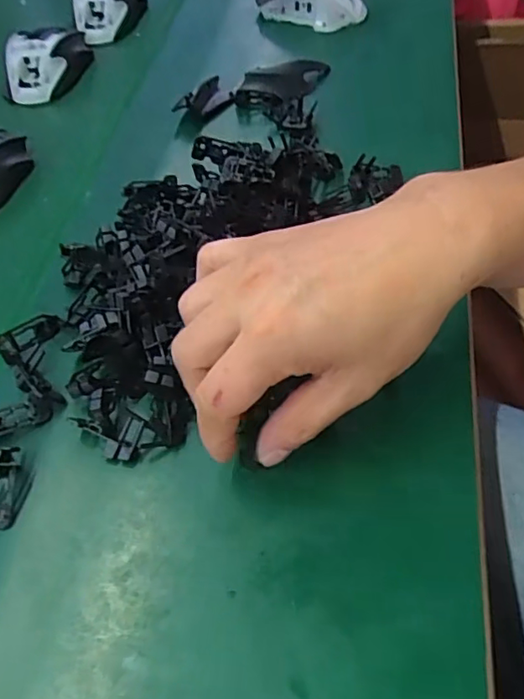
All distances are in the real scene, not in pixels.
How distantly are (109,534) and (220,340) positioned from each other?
0.125 m

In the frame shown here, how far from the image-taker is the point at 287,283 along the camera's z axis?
25.2cm

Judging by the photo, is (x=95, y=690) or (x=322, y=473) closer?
(x=95, y=690)

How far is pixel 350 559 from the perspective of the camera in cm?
29.2

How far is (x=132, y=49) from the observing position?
1.957 ft

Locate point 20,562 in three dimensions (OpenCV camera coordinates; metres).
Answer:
(-0.125, 0.111, 0.296)

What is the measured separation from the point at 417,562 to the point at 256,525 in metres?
0.085

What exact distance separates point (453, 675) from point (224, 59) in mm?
577

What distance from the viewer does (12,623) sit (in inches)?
11.00

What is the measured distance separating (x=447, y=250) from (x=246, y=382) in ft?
0.345

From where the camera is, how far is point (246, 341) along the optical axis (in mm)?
249

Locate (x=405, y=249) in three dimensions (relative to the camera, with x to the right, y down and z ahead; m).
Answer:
(0.063, -0.044, 0.250)

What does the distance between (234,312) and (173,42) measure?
1.533 feet

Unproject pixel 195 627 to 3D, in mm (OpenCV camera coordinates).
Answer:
(-32, 135, 277)

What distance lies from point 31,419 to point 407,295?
22.8 cm

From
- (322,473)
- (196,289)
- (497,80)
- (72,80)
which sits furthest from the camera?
(497,80)

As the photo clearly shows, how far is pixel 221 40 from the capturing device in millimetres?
595

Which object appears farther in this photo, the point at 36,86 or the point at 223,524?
the point at 36,86

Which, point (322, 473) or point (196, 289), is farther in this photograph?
point (322, 473)

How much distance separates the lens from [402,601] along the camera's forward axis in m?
0.279

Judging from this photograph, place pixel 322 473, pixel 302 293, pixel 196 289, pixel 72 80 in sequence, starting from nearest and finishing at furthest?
pixel 302 293
pixel 196 289
pixel 322 473
pixel 72 80

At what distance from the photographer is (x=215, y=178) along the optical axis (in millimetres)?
429

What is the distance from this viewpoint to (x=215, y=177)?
0.429 metres
